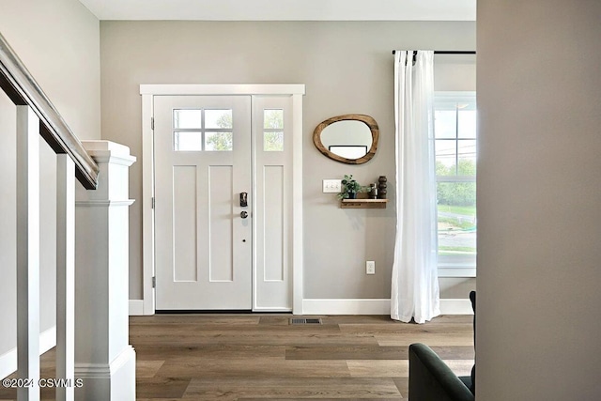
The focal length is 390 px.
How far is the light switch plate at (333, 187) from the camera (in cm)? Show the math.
Endpoints: (322, 186), (341, 186)
Actual span ~ 17.7 cm
Span in pixels = 341 - 322 = 19 px
Depth = focal length * actual span / span in pixels = 390 * 17.7 / 19 = 363.3 cm
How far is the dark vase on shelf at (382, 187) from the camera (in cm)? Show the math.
Endpoints: (382, 175), (382, 199)
Actual span ~ 21.2 cm
Span in pixels = 199 - 175 = 24 px
Depth = focal length * actual span / span in pixels = 390 * 21.2 / 24 = 344.5 cm
